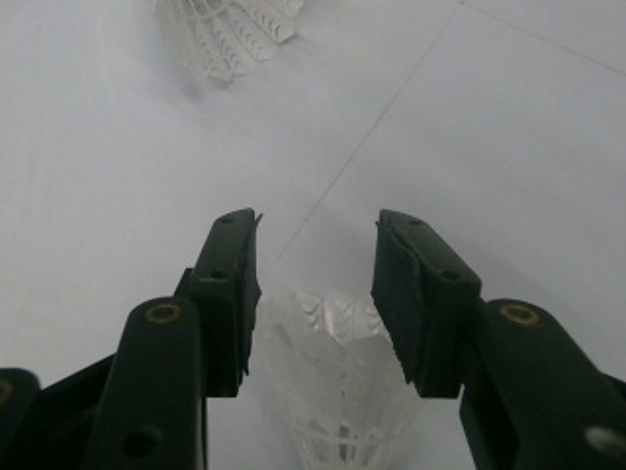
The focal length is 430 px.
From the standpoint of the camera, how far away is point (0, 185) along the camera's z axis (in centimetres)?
18.5

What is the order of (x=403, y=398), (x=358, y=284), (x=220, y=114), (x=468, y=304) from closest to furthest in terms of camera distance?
(x=468, y=304)
(x=403, y=398)
(x=358, y=284)
(x=220, y=114)

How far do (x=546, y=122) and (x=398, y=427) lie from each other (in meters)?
0.128

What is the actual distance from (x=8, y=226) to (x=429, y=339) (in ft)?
0.619

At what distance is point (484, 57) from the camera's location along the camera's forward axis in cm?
18.1

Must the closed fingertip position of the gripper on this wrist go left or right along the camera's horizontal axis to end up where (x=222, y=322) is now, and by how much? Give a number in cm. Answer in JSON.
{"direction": "left", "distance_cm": 1.7}

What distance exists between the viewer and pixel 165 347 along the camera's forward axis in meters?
0.063

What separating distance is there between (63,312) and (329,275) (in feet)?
0.363

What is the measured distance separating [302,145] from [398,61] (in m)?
0.055

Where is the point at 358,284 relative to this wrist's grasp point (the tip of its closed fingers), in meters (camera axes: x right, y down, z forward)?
(0.016, 0.012, 0.050)

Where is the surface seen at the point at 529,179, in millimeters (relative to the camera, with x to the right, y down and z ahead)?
(82, -21, 167)

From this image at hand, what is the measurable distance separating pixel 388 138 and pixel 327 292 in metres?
0.067

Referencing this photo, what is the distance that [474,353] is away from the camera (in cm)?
6.9

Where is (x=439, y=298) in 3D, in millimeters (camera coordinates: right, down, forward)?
(22, 11, 75)

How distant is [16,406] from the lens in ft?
0.172

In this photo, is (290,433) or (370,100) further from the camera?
(370,100)

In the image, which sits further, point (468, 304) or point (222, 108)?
point (222, 108)

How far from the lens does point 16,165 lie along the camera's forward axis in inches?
7.35

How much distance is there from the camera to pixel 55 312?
169 mm

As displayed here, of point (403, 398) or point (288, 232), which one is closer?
point (403, 398)

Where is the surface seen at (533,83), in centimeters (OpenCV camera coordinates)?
(8.8, -6.1, 17.6)

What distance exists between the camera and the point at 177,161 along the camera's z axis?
0.181m

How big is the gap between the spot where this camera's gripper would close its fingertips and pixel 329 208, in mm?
60

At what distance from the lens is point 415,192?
169 mm

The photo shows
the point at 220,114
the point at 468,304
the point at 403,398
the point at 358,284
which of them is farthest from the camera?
the point at 220,114

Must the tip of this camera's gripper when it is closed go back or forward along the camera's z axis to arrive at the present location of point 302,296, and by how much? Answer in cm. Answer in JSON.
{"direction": "forward", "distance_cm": 5.0}

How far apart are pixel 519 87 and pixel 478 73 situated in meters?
0.017
